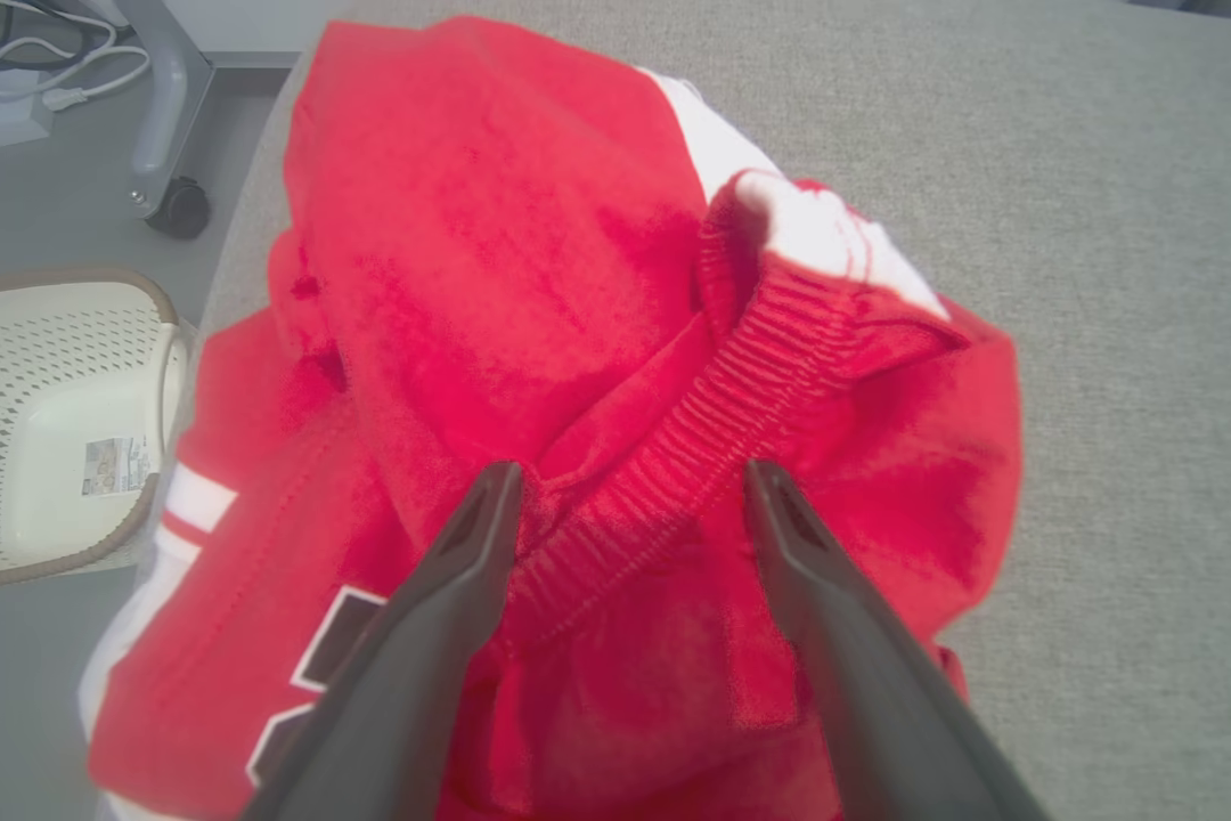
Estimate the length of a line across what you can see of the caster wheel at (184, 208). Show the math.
True span ≈ 6.1 cm
Endpoints: (167, 235), (199, 186)
Apparent span = √((199 − 167)² + (235 − 186)²) = 59 px
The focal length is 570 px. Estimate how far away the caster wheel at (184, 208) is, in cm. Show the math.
Depth = focal length × true span / apparent span = 570 × 6.1 / 59 = 58.9 cm
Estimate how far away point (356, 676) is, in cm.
6.1
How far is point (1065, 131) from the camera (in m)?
0.207
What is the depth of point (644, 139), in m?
0.125
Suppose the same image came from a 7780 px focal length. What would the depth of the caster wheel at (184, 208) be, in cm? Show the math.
Depth = focal length × true span / apparent span = 7780 × 6.1 / 59 = 804.4 cm
